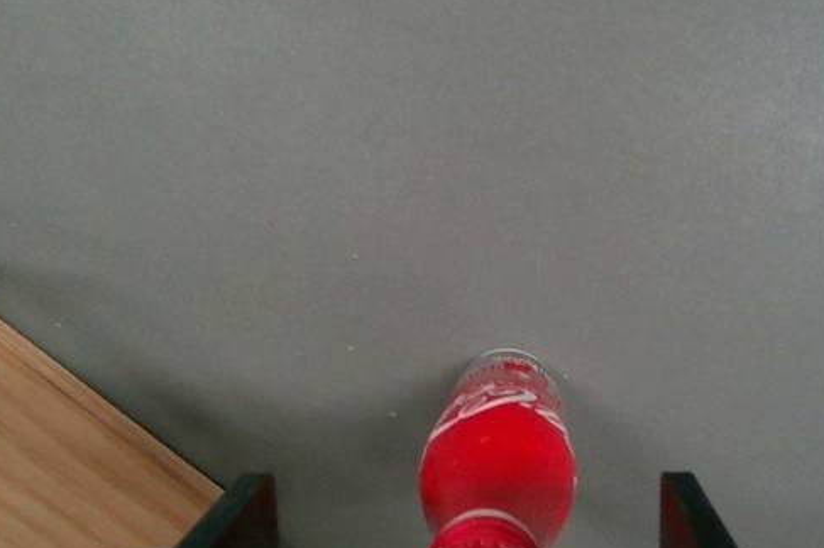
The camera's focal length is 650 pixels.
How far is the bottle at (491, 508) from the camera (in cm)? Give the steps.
True size ≈ 4.4 cm
Endpoints: (423, 508), (571, 508)
Size in the image = 571 - 423 = 148 px
Depth = focal length · true size / size in the image = 650 · 4.4 / 148 = 19.3 cm
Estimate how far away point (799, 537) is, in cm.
32.4
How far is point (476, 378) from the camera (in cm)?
27.4
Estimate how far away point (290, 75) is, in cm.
32.0
